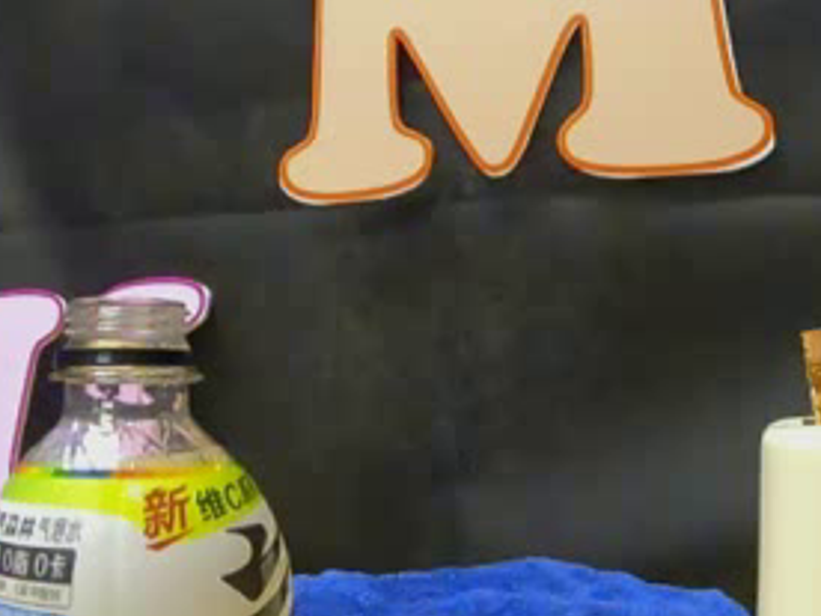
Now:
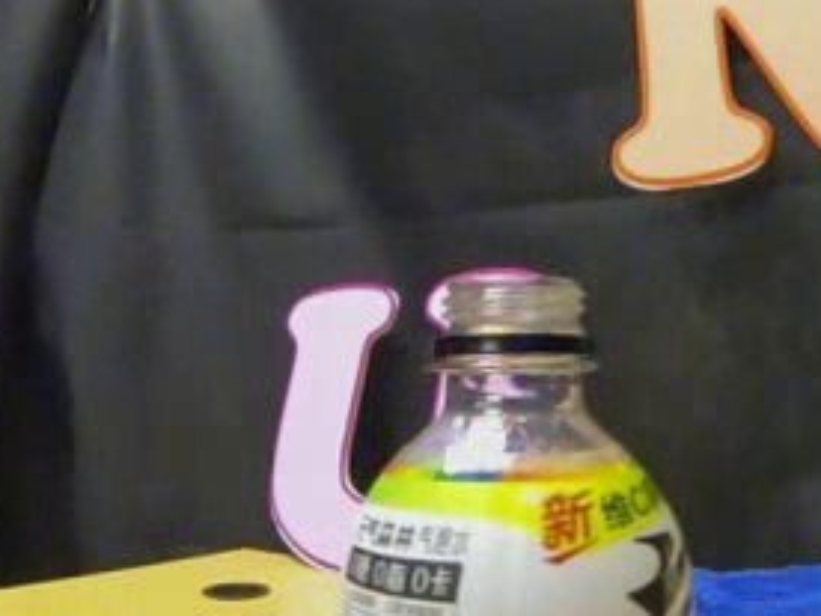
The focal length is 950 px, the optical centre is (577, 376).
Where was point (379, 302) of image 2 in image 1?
[47, 308]
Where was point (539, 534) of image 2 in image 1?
[141, 524]
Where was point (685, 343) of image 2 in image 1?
[343, 353]
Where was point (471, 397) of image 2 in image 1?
[90, 403]
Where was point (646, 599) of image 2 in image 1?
[240, 582]
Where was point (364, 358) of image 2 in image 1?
[31, 365]
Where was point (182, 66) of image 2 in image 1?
out of view
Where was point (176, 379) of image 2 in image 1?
out of view
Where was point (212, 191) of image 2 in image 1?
out of view
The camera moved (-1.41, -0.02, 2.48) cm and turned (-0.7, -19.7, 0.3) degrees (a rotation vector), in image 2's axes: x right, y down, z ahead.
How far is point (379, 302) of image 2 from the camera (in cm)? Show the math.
In image 1: (47, 308)
Lens distortion: too large to triangulate
Depth by eye ≈ 85.7 cm
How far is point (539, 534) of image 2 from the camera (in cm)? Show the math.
In image 1: (141, 524)
Lens distortion: too large to triangulate
Depth by eye ≈ 14.5 cm
